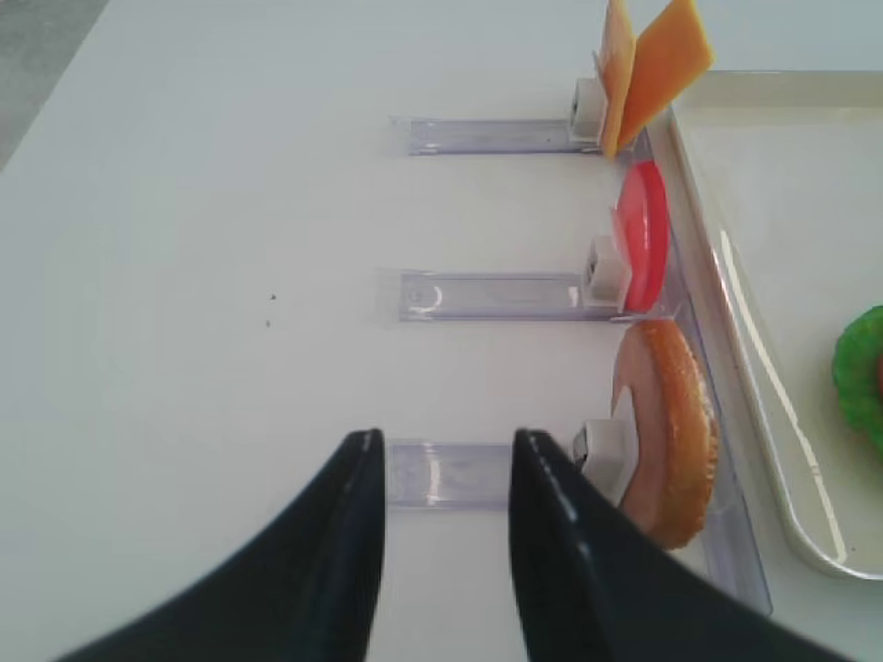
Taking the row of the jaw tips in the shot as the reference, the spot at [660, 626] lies below it.
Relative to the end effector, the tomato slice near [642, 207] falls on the right.
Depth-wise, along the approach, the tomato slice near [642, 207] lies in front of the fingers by 234 millimetres.
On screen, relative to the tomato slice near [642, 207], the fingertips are lower.
